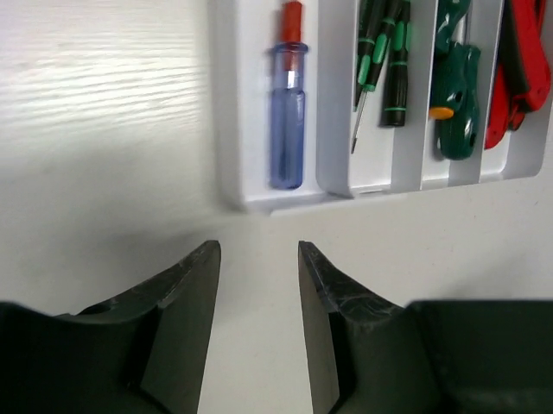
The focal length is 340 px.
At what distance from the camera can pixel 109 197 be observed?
0.659ft

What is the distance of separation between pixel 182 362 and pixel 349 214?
0.725 feet

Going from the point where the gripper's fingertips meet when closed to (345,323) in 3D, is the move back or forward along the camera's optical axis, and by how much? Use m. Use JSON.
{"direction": "back", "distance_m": 0.091}

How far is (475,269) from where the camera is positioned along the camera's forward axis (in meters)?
0.395

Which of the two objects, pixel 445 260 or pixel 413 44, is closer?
pixel 413 44

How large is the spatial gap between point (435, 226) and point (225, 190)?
0.234 metres

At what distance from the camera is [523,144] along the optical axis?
35.9 cm

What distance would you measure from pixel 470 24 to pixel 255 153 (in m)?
0.233

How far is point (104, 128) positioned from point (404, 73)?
219 mm

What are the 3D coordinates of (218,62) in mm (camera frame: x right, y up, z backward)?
(-32, 92, -211)

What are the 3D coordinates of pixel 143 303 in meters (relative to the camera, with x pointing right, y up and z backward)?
(-0.030, -0.022, -0.080)

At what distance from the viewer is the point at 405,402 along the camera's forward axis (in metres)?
0.039

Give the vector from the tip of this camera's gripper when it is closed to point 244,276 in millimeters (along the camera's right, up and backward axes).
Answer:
(-13, -33, -105)

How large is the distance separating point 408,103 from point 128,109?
20.8 centimetres

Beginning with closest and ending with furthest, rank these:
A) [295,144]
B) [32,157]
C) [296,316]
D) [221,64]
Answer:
[32,157], [221,64], [295,144], [296,316]

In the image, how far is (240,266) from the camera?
251 millimetres

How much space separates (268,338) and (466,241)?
9.85 inches

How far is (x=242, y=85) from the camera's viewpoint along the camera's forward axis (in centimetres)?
22.0

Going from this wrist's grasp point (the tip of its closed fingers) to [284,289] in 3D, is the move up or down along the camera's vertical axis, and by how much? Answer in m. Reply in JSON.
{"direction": "down", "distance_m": 0.047}

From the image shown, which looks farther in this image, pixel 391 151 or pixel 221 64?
pixel 391 151

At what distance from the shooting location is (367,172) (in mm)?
283

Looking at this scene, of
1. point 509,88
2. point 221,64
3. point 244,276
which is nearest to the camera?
point 221,64

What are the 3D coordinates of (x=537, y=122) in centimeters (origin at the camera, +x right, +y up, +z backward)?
(27.5, 9.0, -34.6)

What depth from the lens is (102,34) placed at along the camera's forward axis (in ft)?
0.599

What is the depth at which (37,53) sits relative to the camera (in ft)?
0.563

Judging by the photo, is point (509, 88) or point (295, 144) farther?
point (509, 88)

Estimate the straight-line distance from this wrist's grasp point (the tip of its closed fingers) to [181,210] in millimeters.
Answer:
92
